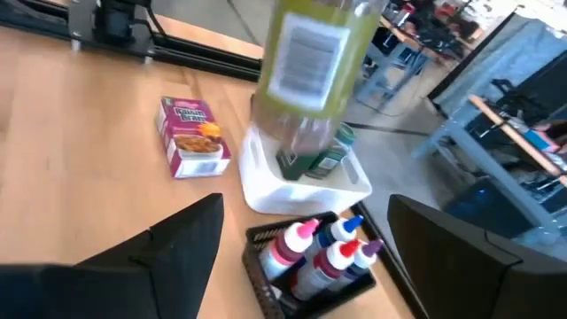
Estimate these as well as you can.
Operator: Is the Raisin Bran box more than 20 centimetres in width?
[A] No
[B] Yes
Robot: A
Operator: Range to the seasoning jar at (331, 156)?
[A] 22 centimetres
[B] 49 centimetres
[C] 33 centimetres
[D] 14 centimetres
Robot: B
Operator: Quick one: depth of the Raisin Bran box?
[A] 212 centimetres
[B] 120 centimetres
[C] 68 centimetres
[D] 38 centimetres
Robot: D
